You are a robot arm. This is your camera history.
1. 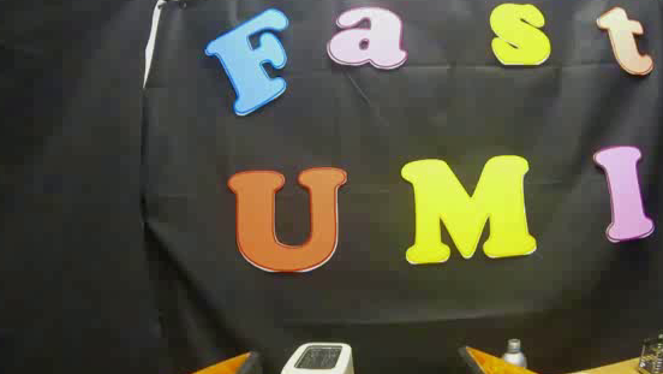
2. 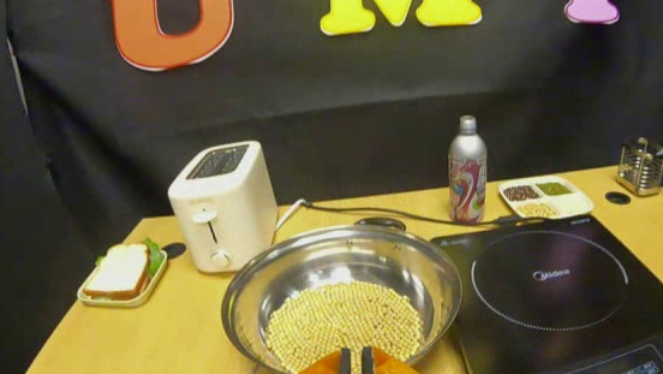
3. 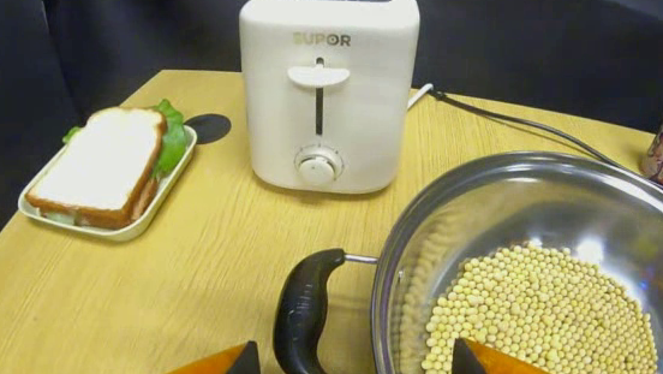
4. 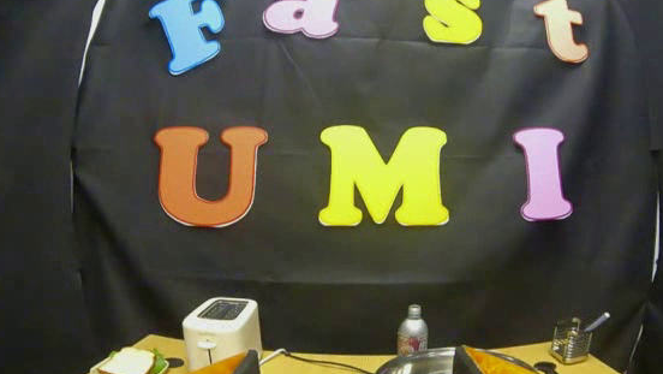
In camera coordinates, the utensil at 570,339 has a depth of six hundred fifty-nine millimetres.
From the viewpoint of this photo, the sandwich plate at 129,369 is five hundred ninety-six millimetres away.
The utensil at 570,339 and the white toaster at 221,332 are seven hundred twenty-eight millimetres apart.
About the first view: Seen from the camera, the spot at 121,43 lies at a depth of nine hundred fifty millimetres.
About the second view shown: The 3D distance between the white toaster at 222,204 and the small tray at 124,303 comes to two hundred thirty-one millimetres.
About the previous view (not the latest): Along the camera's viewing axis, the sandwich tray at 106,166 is two hundred sixty-five millimetres out.
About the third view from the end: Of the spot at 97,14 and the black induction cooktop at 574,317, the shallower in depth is the black induction cooktop at 574,317.
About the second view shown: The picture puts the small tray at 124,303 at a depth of four hundred eighty-five millimetres.
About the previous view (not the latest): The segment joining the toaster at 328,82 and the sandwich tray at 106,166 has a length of one hundred eighty-nine millimetres.
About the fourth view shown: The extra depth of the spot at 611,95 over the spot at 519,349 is one hundred eighty-eight millimetres.
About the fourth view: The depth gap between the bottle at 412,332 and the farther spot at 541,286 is two hundred thirty-three millimetres.
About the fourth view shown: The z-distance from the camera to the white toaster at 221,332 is six hundred forty-one millimetres.
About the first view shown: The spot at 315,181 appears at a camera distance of nine hundred ninety-two millimetres.
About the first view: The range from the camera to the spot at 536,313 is eight hundred fifty-seven millimetres.
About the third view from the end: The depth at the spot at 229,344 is four hundred nineteen millimetres.
